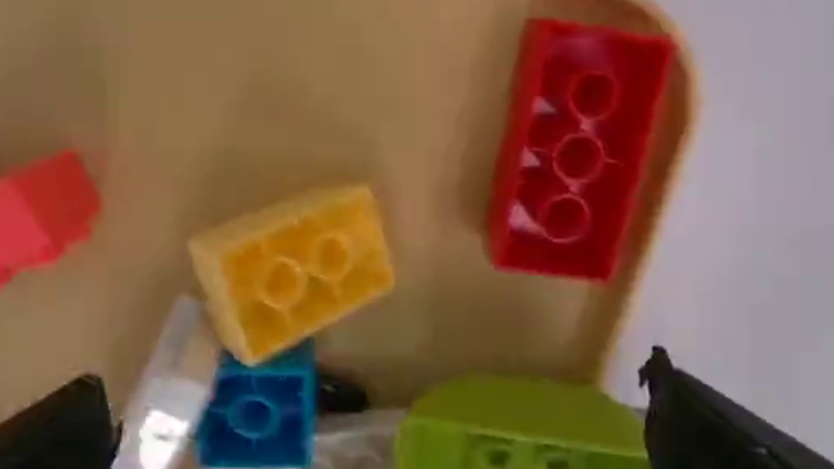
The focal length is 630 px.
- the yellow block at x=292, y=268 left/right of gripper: left
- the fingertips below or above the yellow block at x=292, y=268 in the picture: below
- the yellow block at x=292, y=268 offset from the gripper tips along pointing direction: 7 centimeters
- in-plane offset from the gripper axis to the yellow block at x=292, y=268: left by 2 centimeters, down by 2 centimeters
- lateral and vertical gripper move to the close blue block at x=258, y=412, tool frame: left by 3 centimeters, down by 6 centimeters
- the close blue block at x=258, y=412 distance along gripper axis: 6 centimeters
